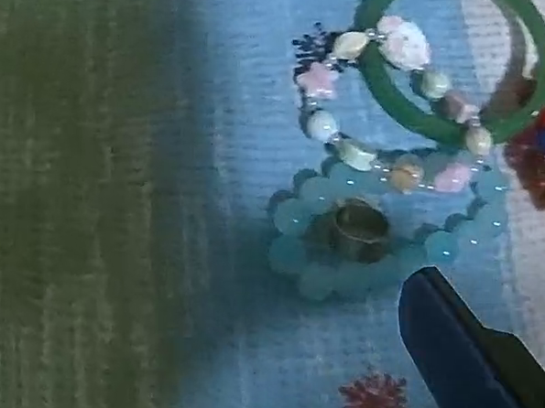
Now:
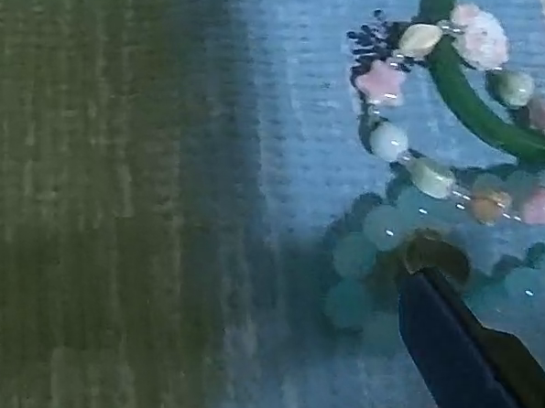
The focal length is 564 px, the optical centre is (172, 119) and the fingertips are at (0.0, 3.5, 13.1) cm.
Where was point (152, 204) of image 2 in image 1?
[128, 174]
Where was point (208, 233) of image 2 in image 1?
[172, 197]
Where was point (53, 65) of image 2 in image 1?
[50, 64]
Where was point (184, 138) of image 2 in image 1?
[155, 123]
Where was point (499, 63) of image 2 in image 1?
[421, 64]
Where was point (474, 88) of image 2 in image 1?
[397, 84]
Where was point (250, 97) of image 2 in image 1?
[208, 91]
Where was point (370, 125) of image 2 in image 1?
[307, 114]
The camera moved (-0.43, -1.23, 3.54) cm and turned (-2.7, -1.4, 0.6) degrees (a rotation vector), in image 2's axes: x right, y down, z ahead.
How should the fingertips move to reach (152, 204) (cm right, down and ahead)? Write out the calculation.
In image 1: (128, 174)
Lens distortion: small
Corrected for the turn = (128, 174) rotated by (2.7, 1.4, -0.6) degrees = (142, 148)
Parallax in y = 148 - 204 = -56 px
Pixels from centre = 148 - 119 = 29 px
Depth = (focal length * move down - pixels from centre * move ahead) / parallax = (564 * (-1.23) - 29 * 3.54) / (-56) = (-693.72 - 102.66) / (-56) = -796.38 / (-56) = 14.2 cm
Right of the camera = (x - centre x) * depth / focal length = (152 - 172) * 14.2 / 564 = -0.5 cm
Down from the camera = (y - centre y) * depth / focal length = (204 - 119) * 14.2 / 564 = 2.1 cm
From the fingertips = (right, down, depth) - fingertips = (-0.5, 2.1, 14.2) - (0.0, 3.5, 13.1) = (-0.5, -1.4, 1.1) cm
Between the fingers? maybe
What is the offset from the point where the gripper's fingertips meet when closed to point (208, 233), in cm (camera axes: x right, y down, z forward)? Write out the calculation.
In image 1: (172, 197)
Lens distortion: small
Corrected for the turn = (172, 197) rotated by (2.7, 1.4, -0.6) degrees = (186, 170)
Parallax in y = 170 - 233 = -63 px
Pixels from centre = 170 - 119 = 51 px
Depth = (focal length * move down - pixels from centre * move ahead) / parallax = (564 * (-1.23) - 51 * 3.54) / (-63) = (-693.72 - 180.54) / (-63) = -874.26 / (-63) = 13.9 cm
Right of the camera = (x - centre x) * depth / focal length = (208 - 172) * 13.9 / 564 = 0.9 cm
Down from the camera = (y - centre y) * depth / focal length = (233 - 119) * 13.9 / 564 = 2.8 cm
From the fingertips = (right, down, depth) - fingertips = (0.9, 2.8, 13.9) - (0.0, 3.5, 13.1) = (0.9, -0.7, 0.8) cm
Between the fingers? maybe
